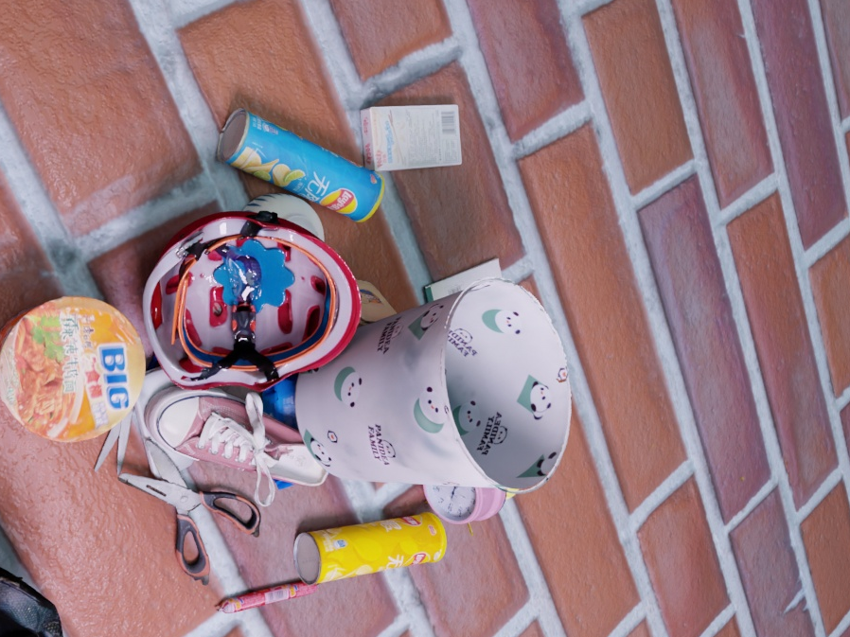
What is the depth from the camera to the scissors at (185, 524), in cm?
106.8
